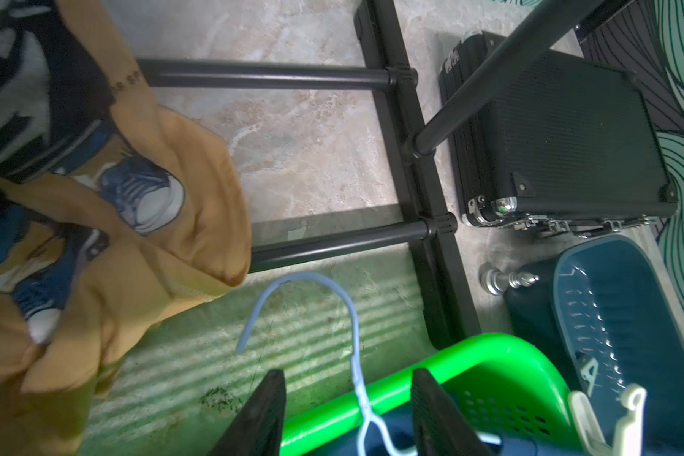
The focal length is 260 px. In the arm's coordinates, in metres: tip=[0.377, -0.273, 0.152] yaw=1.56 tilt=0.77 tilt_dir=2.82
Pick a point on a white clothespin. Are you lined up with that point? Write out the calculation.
White clothespin: at (629, 426)
Spot straight below the gripper: (301, 334)
Offset right in the picture ≈ 0.167 m
Offset up in the picture ≈ -0.038 m
Picture right, in the arm's axes = (cos(yaw), sin(yaw)) = (cos(1.56), sin(1.56)) = (0.011, 1.000)
Picture up, in the arm's axes = (-sin(yaw), cos(yaw)) = (-1.000, 0.011)
Move = offset right * picture right + offset up * picture up = 0.167 * (0.011, 1.000) + (-0.038) * (-1.000, 0.011) = (0.040, 0.167) m
Goal = tip + move = (0.377, -0.273) + (0.040, 0.167) = (0.417, -0.106) m
Length of the move = sqrt(0.040^2 + 0.167^2) = 0.172 m
Lined up (within 0.02 m)? 0.172 >= 0.02, so no
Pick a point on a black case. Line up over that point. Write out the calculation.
Black case: at (558, 160)
Spot straight below the gripper: (301, 334)
Offset right in the picture ≈ 0.261 m
Offset up in the picture ≈ 0.165 m
Picture right, in the arm's axes = (cos(yaw), sin(yaw)) = (cos(1.56), sin(1.56)) = (0.011, 1.000)
Picture up, in the arm's axes = (-sin(yaw), cos(yaw)) = (-1.000, 0.011)
Move = offset right * picture right + offset up * picture up = 0.261 * (0.011, 1.000) + 0.165 * (-1.000, 0.011) = (-0.162, 0.263) m
Goal = tip + move = (0.377, -0.273) + (-0.162, 0.263) = (0.215, -0.010) m
Length of the move = sqrt((-0.162)^2 + 0.263^2) = 0.309 m
Lined up before the move (within 0.02 m)? 0.309 >= 0.02, so no
